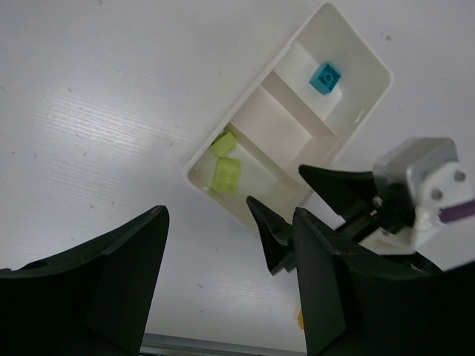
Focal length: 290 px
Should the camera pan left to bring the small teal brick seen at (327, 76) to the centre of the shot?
no
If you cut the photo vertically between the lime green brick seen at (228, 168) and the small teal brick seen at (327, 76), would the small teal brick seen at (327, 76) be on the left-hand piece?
no
